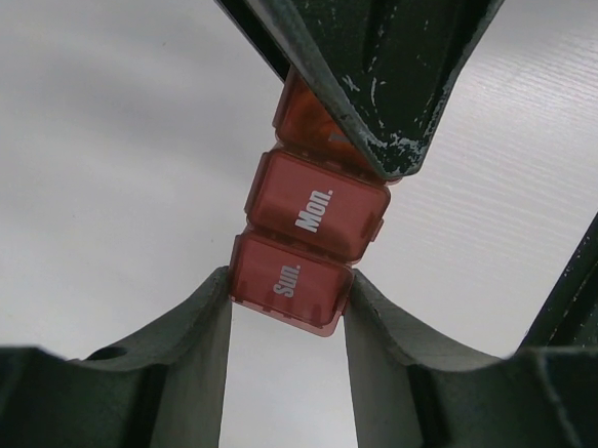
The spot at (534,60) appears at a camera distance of 10.7in.
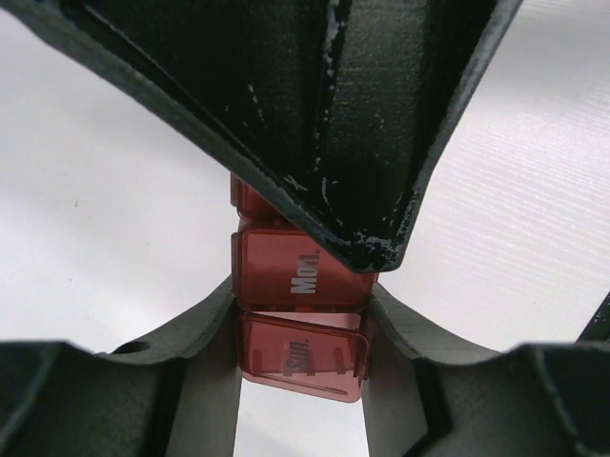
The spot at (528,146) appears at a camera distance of 10.7in.
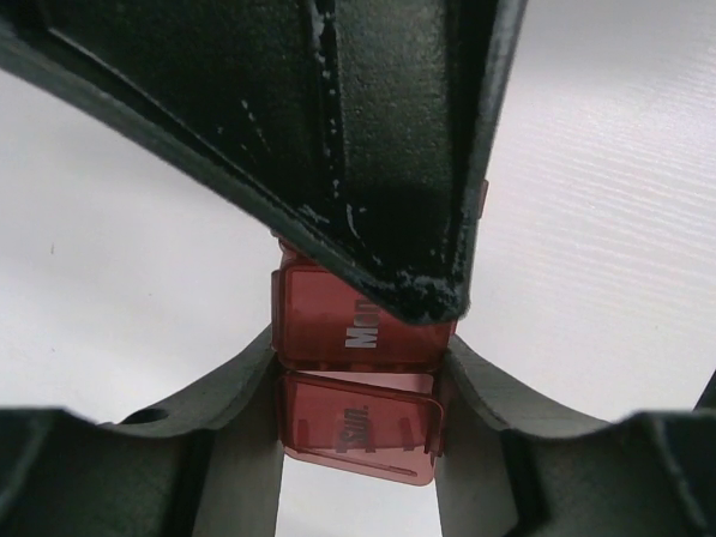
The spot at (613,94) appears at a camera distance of 10.2in.
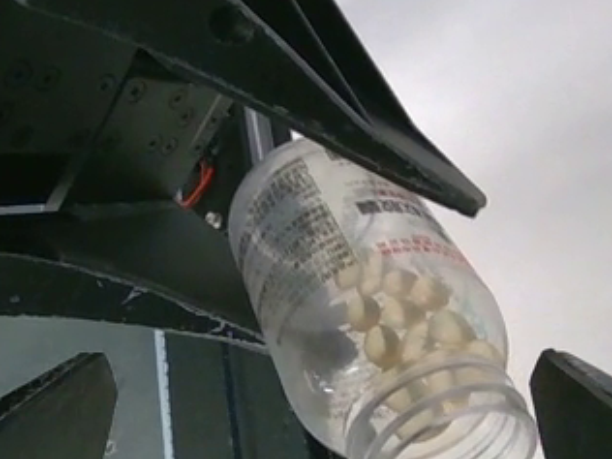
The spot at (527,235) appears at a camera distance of 17.8in.
